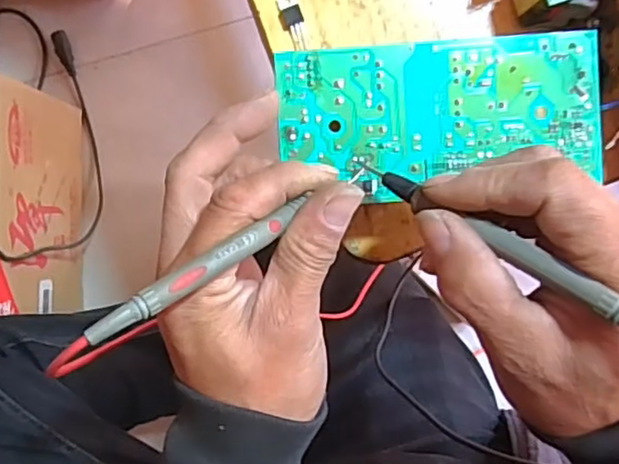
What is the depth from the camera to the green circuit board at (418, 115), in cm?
29.3
